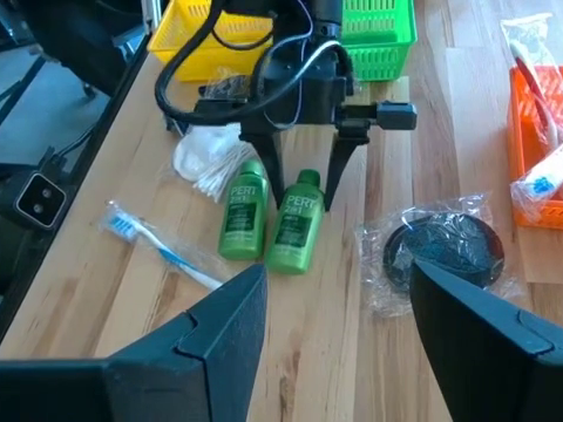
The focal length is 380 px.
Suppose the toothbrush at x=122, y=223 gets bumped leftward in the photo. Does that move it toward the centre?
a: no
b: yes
a

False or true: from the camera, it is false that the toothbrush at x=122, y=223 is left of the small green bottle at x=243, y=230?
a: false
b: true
a

